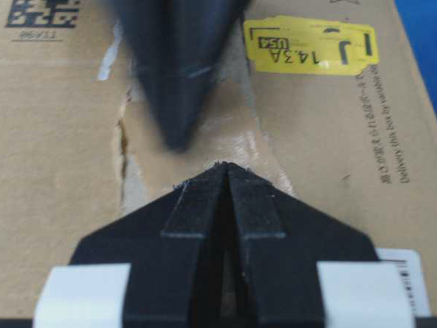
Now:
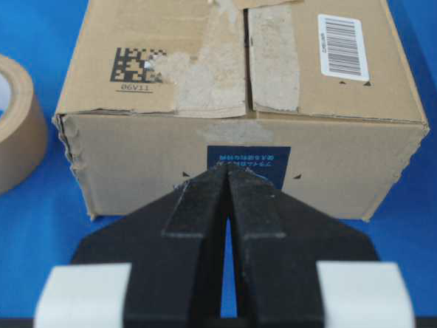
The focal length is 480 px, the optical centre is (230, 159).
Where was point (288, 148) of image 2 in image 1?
out of view
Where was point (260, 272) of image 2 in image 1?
on the gripper
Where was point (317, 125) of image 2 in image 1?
out of view
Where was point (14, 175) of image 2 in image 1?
out of view
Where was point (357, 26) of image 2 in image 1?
[416, 270]
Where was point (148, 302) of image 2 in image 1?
on the gripper
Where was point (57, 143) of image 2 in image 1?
out of view
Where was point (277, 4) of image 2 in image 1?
hidden
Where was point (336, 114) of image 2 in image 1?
out of view
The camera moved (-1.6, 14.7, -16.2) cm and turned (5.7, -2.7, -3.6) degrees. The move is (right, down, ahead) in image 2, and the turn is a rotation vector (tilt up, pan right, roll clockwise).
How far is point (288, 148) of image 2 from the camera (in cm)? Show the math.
Same point in image 1: out of view, so can't triangulate
Depth by eye: about 28.6 cm
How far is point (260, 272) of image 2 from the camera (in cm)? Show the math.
Same point in image 1: it moves with the camera, so can't triangulate
Depth by eye: about 8.2 cm
